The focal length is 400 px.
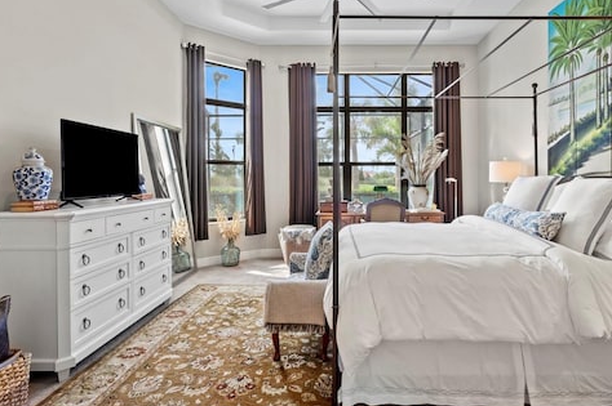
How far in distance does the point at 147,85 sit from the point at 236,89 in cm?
160

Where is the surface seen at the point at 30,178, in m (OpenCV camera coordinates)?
(-1.60, -0.15, 2.52)

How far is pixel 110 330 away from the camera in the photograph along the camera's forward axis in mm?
2847

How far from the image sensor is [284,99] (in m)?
5.75

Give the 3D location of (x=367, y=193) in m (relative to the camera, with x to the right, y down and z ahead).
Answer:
(0.90, -0.14, 5.83)

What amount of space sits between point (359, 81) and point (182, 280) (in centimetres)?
354

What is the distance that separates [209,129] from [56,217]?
3.31m

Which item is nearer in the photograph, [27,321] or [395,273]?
[395,273]

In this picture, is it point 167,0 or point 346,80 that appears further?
point 346,80

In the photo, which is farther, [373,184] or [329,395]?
[373,184]

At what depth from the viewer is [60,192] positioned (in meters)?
3.01

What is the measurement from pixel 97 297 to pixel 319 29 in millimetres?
4020

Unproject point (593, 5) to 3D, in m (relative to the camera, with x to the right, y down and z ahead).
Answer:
(2.22, -1.53, 2.84)

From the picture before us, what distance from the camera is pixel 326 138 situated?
5.82m

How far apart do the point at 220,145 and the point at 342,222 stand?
197 centimetres

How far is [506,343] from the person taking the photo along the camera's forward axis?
1950 millimetres

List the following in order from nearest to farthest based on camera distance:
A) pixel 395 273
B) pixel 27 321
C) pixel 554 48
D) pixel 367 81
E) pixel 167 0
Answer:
pixel 395 273, pixel 27 321, pixel 554 48, pixel 167 0, pixel 367 81

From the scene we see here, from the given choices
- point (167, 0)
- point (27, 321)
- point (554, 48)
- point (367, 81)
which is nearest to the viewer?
point (27, 321)

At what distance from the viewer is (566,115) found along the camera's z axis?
3.23 m

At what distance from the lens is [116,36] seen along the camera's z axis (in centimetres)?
370

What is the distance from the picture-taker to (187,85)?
16.7ft

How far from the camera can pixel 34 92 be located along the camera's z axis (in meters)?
2.83

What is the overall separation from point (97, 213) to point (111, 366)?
94 centimetres
